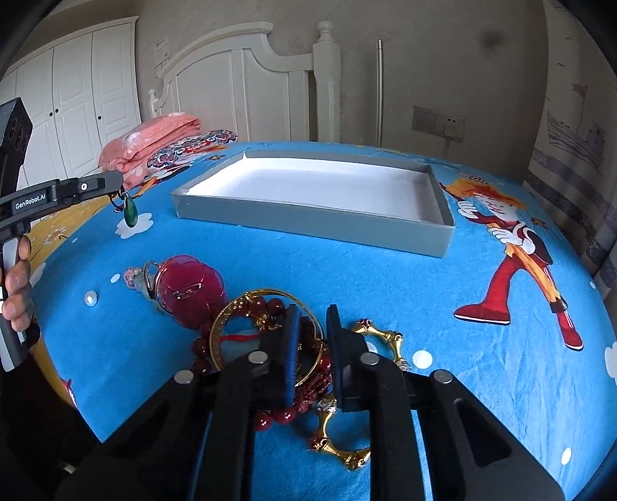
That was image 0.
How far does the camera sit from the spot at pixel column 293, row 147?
18.4 in
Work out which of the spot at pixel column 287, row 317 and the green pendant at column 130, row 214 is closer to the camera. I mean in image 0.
The spot at pixel column 287, row 317
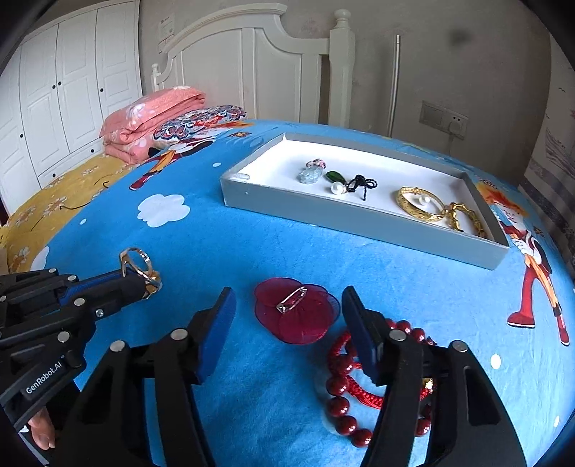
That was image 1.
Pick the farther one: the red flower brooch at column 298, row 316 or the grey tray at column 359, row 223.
The grey tray
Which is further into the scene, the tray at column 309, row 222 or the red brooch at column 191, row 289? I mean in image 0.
The tray
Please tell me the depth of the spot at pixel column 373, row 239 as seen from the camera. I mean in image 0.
7.7 in
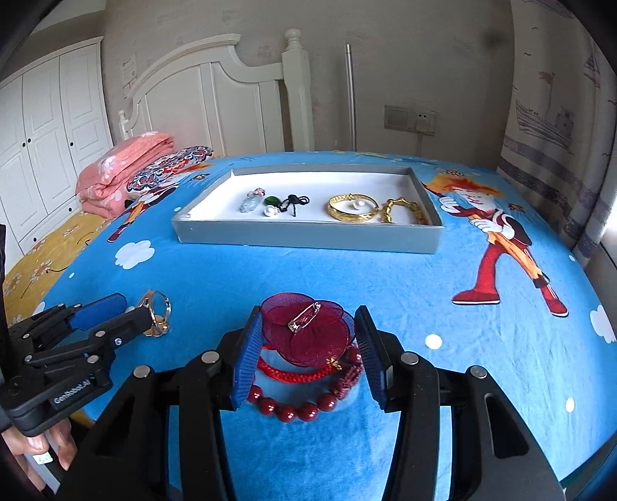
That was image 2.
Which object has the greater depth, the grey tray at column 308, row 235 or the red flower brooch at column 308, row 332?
The grey tray
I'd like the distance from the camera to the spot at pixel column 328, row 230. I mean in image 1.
7.7 in
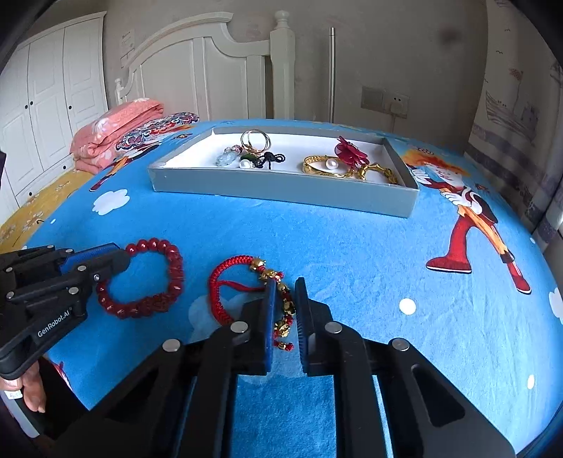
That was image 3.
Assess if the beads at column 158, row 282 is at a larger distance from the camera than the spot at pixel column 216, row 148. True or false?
False
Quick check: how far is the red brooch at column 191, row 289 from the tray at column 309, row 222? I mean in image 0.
4.5 in
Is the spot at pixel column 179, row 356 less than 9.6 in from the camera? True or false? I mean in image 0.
True
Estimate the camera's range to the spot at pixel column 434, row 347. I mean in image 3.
3.7 in
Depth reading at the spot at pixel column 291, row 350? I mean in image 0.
3.3 in
